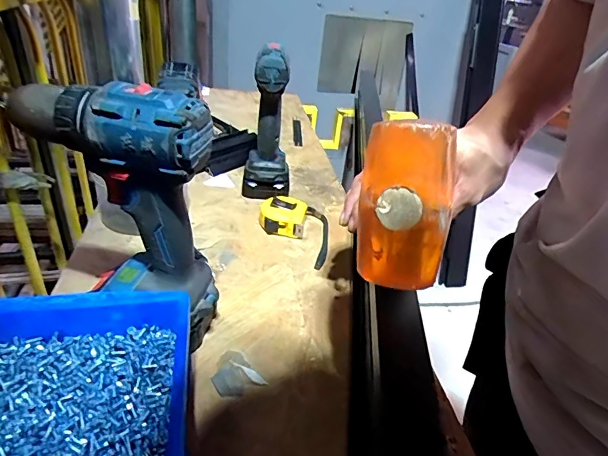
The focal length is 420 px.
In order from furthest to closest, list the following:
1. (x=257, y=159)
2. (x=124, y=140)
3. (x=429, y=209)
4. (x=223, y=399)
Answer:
(x=257, y=159), (x=223, y=399), (x=124, y=140), (x=429, y=209)

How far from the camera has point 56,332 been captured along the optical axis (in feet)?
1.018

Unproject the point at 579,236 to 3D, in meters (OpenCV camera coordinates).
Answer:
(0.175, 0.006, 0.267)

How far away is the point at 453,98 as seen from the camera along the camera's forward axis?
2.030m

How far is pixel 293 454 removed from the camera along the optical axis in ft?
1.039

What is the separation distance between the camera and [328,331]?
431 mm

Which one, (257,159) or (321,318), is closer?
(321,318)

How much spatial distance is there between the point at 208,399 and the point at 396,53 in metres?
1.866

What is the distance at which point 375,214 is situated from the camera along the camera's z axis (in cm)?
26.9

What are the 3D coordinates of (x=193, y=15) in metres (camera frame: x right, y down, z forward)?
(-0.541, -1.046, 2.061)

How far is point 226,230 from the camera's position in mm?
573

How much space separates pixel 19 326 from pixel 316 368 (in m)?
0.241

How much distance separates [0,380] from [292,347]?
23.0cm

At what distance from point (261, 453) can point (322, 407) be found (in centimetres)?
6.6

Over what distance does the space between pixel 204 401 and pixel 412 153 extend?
0.259 meters

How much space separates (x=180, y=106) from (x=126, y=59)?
0.689 meters

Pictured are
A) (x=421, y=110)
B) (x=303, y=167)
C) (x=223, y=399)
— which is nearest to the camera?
(x=223, y=399)

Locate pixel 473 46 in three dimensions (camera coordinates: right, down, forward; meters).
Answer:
(0.715, -0.766, 1.769)

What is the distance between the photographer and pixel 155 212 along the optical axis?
330 mm

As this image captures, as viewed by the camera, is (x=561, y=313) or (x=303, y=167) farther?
(x=303, y=167)

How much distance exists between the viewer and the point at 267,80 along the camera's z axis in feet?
1.782

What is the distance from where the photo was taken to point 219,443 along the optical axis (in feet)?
1.036

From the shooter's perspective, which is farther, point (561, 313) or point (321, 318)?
point (321, 318)
